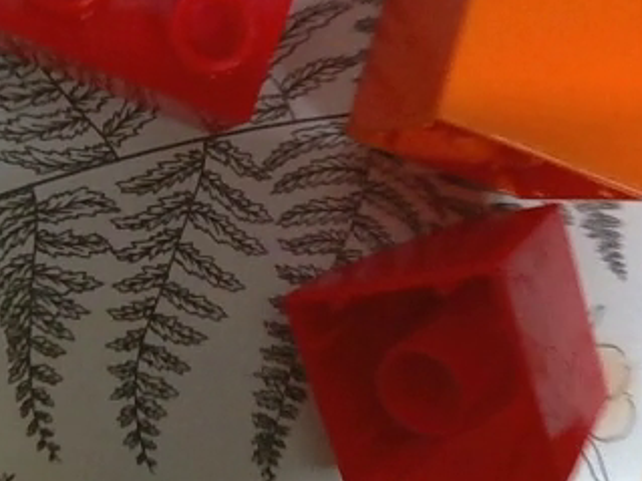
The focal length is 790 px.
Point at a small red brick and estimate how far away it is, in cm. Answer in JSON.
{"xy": [445, 357], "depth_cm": 10.0}
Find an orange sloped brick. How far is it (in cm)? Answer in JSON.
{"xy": [526, 45], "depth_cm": 8.8}
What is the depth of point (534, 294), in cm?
9.8
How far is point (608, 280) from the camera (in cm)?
13.2
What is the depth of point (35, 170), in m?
0.101
